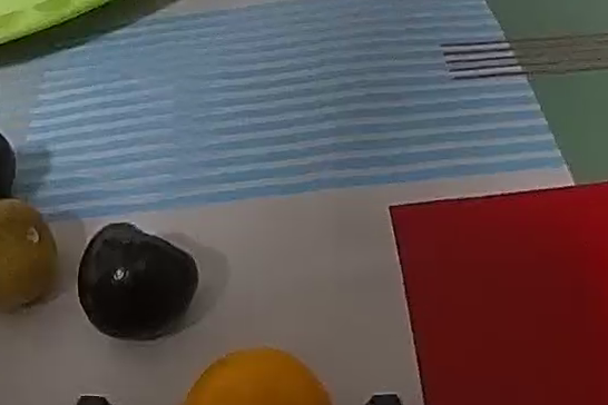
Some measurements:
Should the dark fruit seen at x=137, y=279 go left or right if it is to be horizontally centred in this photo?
right

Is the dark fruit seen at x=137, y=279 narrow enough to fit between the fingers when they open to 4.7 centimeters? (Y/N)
Y

